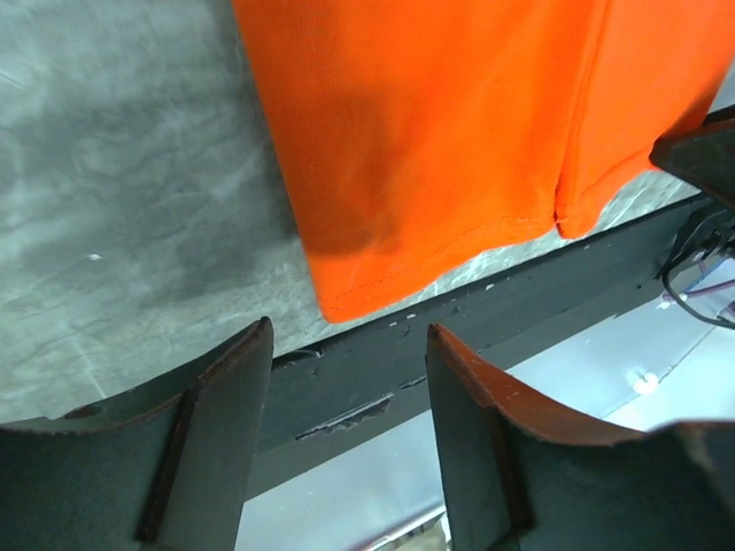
Tell me how far into the scene point (439, 149) sits, measured from the camera. (Unit: cm)
15.7 cm

So how far away from us is point (659, 341) in this picture in cm?
59.2 cm

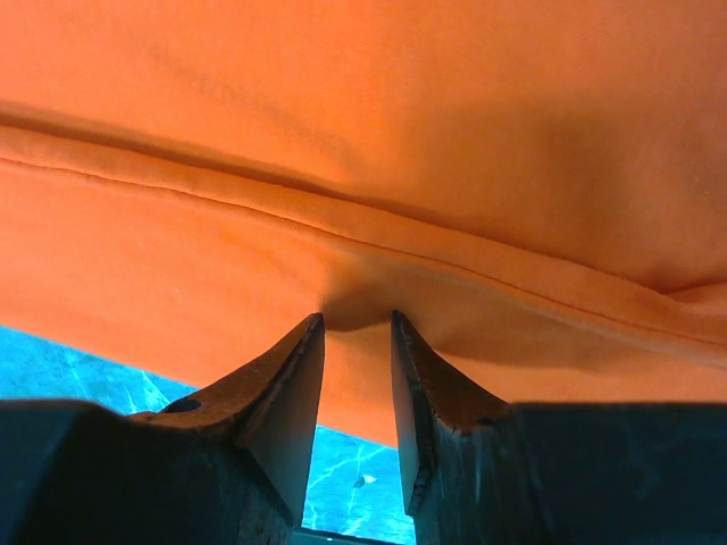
Tell me how far into the scene point (119, 386) sits, measured from the camera. (Unit: cm)
22.7 cm

So how far away from us is point (14, 210) in this picture in cm?
15.8 cm

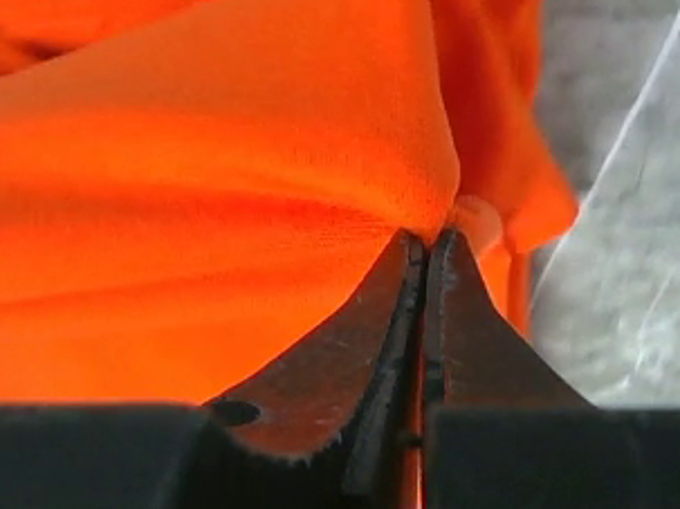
Tell me how far into the scene point (571, 341) sits, measured from the camera. (Unit: cm)
28.2 cm

So how far away from us is point (79, 180) in this picture in cm?
17.5 cm

